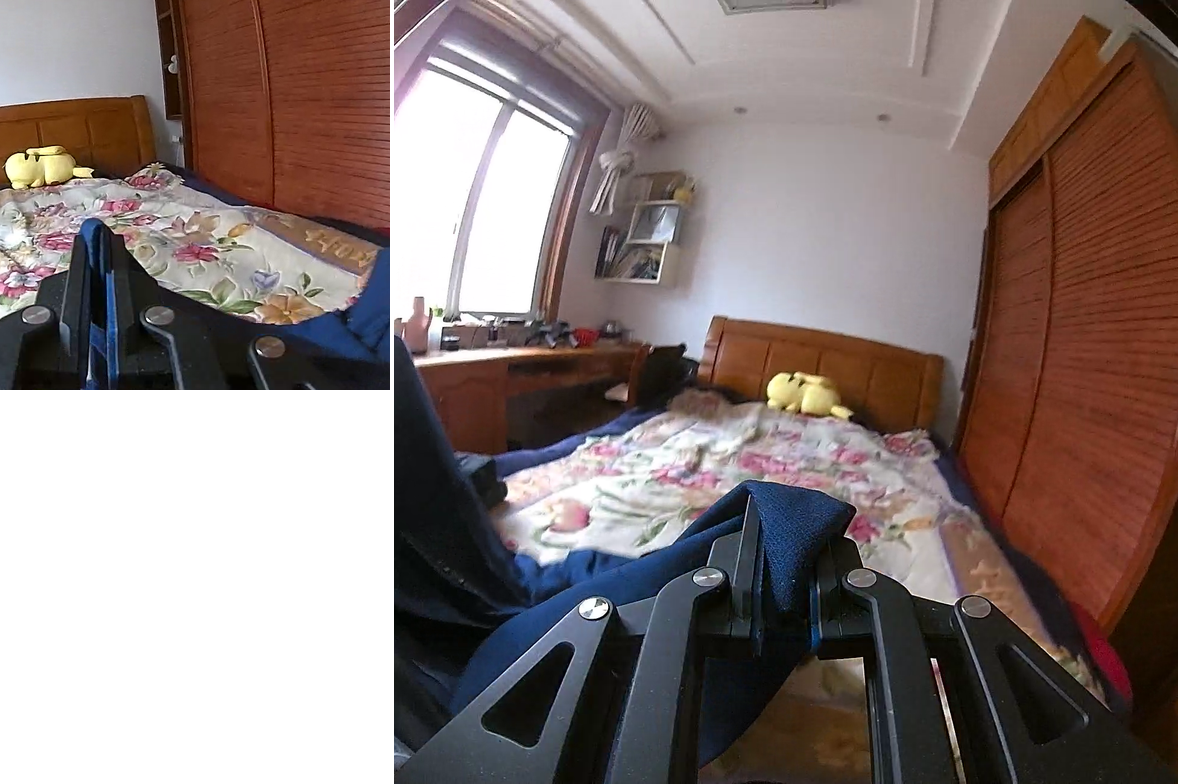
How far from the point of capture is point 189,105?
203.4 centimetres

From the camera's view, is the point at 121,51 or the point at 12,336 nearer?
the point at 12,336

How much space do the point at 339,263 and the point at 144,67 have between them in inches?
74.18

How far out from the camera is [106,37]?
6.957 ft

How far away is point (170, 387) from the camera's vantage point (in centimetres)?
7.3

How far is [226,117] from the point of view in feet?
5.794

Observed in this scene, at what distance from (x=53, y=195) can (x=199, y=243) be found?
87.0 cm

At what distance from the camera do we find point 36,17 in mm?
1863

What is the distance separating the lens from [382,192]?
1072 millimetres

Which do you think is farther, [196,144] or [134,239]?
[196,144]

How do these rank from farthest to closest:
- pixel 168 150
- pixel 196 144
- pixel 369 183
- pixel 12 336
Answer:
pixel 168 150
pixel 196 144
pixel 369 183
pixel 12 336

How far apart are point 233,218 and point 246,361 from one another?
3.807ft

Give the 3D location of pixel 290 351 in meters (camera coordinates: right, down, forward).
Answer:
(0.024, 0.036, 0.077)

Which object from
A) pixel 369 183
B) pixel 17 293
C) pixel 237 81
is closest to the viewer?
pixel 17 293

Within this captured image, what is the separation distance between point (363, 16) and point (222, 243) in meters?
0.886

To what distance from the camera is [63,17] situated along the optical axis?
1952 millimetres

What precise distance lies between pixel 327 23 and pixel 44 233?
1319mm

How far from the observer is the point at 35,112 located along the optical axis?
190.6 cm

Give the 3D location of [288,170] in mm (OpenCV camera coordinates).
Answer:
(394, -92, 1454)

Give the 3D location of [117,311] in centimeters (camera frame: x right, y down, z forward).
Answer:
(-1.9, 3.0, 8.6)

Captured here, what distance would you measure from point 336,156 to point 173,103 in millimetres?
1367

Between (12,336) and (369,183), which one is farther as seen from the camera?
(369,183)

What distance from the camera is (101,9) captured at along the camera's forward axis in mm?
2069
